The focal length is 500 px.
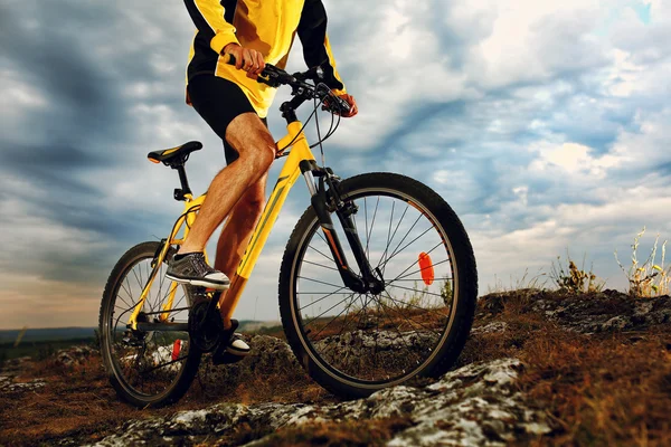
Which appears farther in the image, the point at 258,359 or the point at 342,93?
the point at 258,359

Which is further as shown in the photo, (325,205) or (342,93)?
(342,93)

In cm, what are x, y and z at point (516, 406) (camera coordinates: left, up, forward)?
(-63, -63, 175)

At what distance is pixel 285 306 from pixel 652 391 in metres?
2.17

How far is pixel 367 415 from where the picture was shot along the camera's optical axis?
2.19 m

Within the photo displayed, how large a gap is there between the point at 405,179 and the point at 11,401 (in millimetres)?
5008

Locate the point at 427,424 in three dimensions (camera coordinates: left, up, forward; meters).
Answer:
(-0.31, -0.67, 1.68)

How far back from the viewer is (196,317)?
369cm

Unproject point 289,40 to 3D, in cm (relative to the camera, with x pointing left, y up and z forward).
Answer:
(37, 146, 400)

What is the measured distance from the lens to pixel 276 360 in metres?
4.88

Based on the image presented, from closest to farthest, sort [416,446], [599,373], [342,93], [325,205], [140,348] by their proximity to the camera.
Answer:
[416,446] → [599,373] → [325,205] → [342,93] → [140,348]

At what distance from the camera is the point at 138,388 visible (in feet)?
16.2

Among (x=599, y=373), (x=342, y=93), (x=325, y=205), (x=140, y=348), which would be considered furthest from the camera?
(x=140, y=348)

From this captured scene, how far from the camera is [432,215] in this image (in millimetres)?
2906

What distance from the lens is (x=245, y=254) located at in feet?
11.7

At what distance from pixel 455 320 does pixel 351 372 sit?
1.59 m

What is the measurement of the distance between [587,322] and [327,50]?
10.6ft

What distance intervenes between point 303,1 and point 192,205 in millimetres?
1893

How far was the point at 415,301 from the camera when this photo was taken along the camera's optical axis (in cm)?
564

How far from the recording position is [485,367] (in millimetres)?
2201

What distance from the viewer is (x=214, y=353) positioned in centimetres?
375

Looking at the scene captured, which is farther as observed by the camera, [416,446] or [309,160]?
[309,160]

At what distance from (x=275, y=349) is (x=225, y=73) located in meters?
2.73
